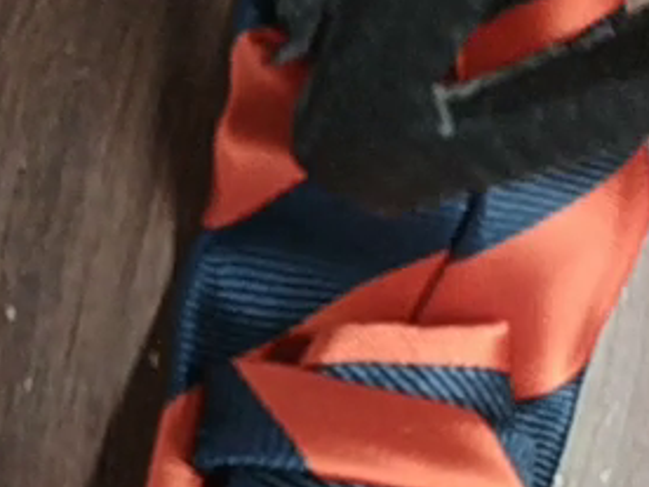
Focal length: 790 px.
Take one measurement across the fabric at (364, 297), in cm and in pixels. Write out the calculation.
True size ~ 5.4 cm
Edges: (191, 264), (593, 342)
Size in the image = sqrt((593 - 191)**2 + (342 - 264)**2) = 409 px
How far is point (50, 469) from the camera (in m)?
0.100
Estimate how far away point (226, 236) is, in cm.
9.9
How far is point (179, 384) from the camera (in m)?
0.098
